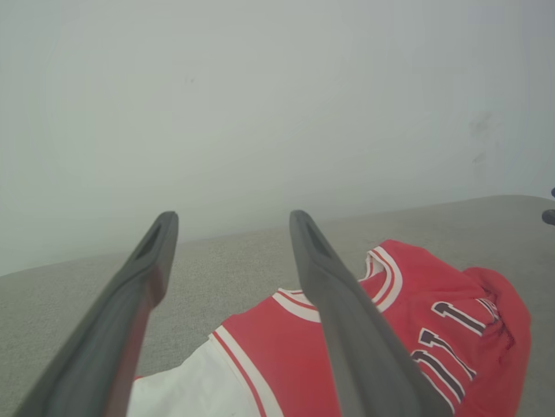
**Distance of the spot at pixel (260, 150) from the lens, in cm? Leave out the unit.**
62.3

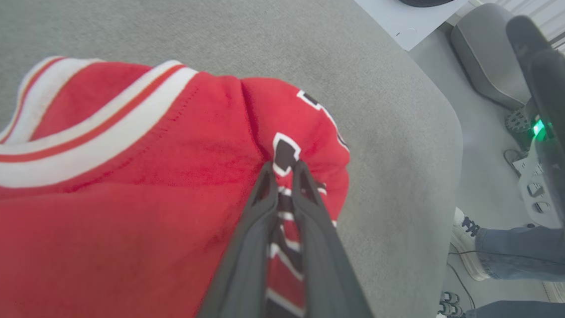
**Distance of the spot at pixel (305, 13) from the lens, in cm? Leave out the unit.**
34.0

